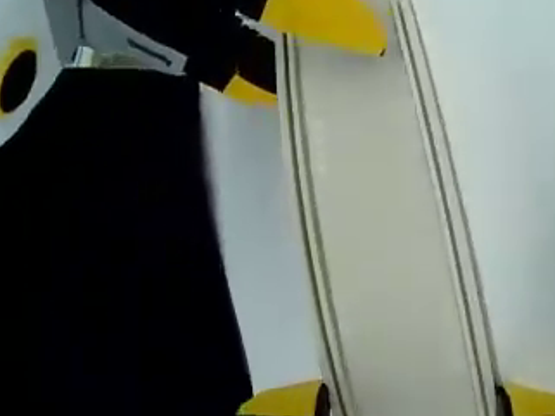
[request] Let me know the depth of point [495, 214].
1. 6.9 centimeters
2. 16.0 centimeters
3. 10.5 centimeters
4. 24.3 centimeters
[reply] 3
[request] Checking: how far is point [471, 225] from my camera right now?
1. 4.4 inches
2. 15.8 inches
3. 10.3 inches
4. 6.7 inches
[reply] 1
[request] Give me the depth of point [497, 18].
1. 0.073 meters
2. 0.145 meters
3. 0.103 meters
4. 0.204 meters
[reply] 3
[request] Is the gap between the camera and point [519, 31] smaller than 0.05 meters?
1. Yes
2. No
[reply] 2
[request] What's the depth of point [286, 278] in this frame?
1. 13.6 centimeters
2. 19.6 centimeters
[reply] 2
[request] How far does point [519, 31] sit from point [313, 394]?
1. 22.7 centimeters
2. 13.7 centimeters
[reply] 2
